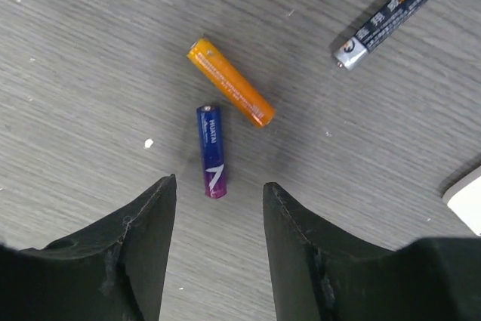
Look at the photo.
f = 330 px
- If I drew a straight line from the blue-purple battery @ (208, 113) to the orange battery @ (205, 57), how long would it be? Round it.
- The blue-purple battery @ (208, 113) and the orange battery @ (205, 57) sit about 2 cm from each other.
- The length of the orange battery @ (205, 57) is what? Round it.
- Based on the photo, the length of the orange battery @ (205, 57) is estimated at 4 cm.
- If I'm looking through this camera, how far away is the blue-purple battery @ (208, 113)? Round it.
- From the viewpoint of this photo, the blue-purple battery @ (208, 113) is 14 cm away.
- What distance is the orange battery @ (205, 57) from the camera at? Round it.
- Along the camera's viewing axis, the orange battery @ (205, 57) is 13 cm out.
